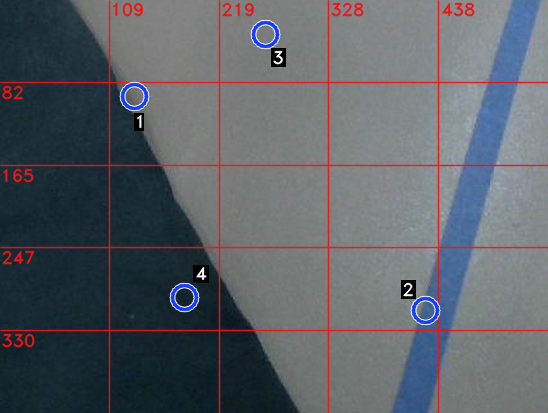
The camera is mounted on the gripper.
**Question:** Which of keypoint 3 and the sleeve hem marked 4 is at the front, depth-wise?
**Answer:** It looks like the sleeve hem marked 4 is nearer.

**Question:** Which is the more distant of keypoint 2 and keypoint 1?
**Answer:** The more distant is keypoint 1.

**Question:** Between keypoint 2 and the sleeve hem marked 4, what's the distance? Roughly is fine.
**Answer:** Estimated: 7 cm.

